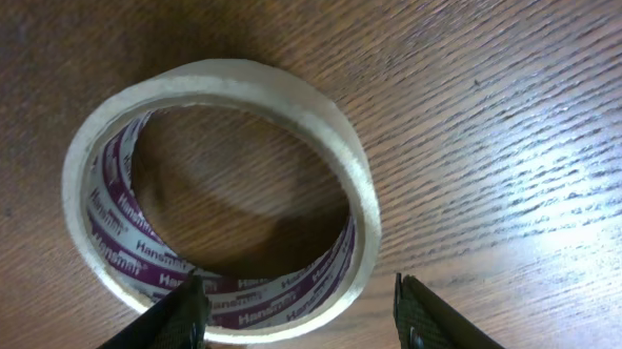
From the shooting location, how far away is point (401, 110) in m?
0.103

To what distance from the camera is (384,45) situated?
0.312 feet

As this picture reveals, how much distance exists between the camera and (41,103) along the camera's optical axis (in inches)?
4.24

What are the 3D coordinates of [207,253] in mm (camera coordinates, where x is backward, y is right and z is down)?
(-131, -40, 31)

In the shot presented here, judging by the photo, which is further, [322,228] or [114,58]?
[322,228]

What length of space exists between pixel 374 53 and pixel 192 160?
0.221 ft

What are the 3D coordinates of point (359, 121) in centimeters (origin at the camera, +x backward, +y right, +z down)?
(-10.5, 1.5, -1.6)

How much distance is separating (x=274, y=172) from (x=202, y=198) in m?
0.028

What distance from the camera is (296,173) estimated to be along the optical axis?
11.4 centimetres

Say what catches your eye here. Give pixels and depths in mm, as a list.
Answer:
- cream tape roll [233, 80]: 73 mm

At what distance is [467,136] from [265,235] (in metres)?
0.076

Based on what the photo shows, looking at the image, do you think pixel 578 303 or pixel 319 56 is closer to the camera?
pixel 319 56

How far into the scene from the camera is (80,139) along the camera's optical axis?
0.274 feet

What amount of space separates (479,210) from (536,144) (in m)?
0.027

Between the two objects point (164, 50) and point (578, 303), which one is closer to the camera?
point (164, 50)

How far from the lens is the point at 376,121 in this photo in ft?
0.344

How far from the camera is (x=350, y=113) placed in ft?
0.342

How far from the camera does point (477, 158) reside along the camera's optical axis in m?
0.109
